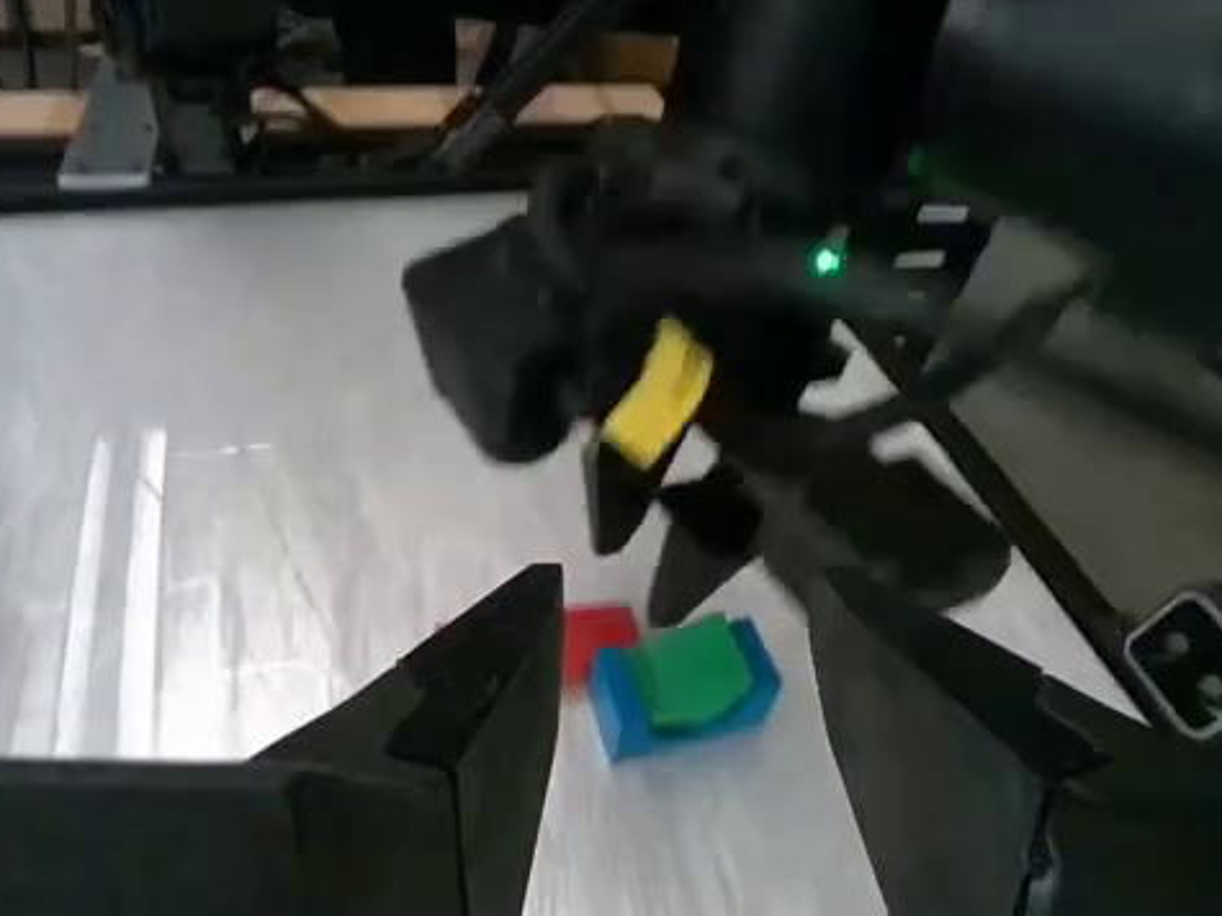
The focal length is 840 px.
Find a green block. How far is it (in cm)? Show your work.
Position in the image: (690, 667)
Edges: (641, 692), (744, 658)
Span in pixels = √((744 − 641)² + (692 − 658)²) = 108 px
Actual span ≈ 3.7 cm
Distance from the camera = focal length × actual span / span in pixels = 840 × 3.7 / 108 = 28.8 cm
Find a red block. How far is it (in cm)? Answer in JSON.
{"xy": [605, 629], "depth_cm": 30.9}
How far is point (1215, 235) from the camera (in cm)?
13.4
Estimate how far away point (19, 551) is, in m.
0.33
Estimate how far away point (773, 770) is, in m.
0.30
